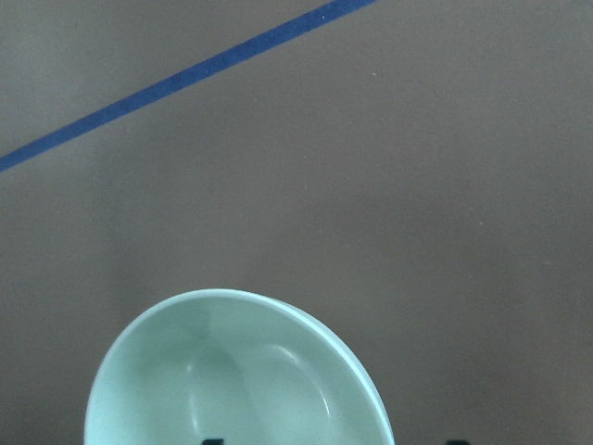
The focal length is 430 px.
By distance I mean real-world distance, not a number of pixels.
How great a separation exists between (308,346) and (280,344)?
15mm

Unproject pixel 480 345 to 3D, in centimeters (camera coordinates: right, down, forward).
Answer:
(8.0, 5.4, 18.8)

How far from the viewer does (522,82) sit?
7.35 inches

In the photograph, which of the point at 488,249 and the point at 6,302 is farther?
the point at 6,302

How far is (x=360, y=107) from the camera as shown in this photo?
210 millimetres

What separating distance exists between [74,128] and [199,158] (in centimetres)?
9.6

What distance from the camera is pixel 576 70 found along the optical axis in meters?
0.18

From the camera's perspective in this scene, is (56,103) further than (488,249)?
Yes

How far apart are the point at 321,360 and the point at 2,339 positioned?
0.749ft

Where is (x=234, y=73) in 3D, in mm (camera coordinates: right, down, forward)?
(-34, -81, 235)

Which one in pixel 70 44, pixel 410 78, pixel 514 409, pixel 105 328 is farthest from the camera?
pixel 70 44

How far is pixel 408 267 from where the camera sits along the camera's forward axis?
199 millimetres

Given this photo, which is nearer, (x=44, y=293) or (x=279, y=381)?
(x=279, y=381)

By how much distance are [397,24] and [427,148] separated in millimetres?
63

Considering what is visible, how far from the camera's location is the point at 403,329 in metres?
0.20

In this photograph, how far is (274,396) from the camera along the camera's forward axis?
0.20m

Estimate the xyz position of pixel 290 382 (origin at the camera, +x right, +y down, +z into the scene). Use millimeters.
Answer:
(-3, 77, 204)

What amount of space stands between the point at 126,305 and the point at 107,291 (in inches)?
0.65

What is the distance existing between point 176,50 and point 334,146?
11.3 cm

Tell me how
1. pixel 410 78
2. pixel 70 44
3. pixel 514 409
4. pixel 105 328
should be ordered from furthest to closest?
pixel 70 44 > pixel 105 328 > pixel 410 78 > pixel 514 409

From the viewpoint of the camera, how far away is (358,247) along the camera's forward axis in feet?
0.68

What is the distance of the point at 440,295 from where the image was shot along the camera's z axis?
0.19 m

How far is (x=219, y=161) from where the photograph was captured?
0.773ft
